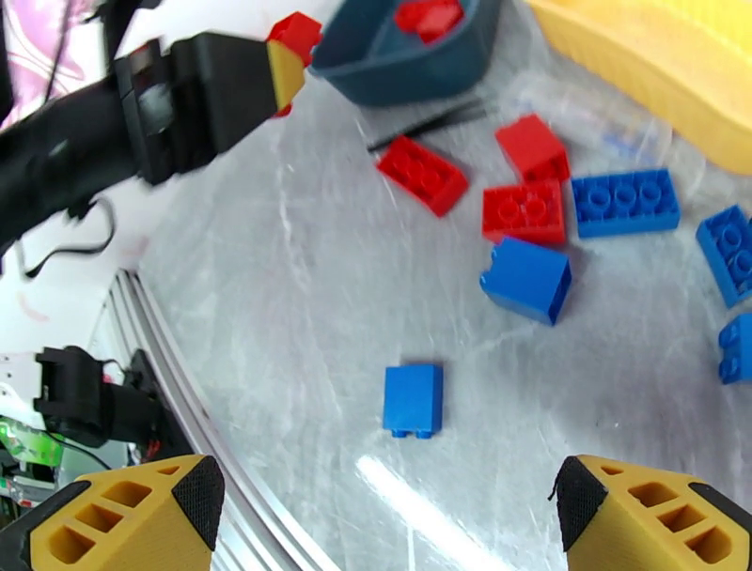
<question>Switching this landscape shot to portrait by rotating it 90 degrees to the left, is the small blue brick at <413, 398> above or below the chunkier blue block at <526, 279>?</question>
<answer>Below</answer>
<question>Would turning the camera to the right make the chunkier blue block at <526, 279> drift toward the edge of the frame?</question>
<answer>No</answer>
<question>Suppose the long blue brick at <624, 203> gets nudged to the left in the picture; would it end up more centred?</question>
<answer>Yes</answer>
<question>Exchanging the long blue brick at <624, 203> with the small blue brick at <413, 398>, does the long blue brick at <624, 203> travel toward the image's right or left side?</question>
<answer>Left</answer>
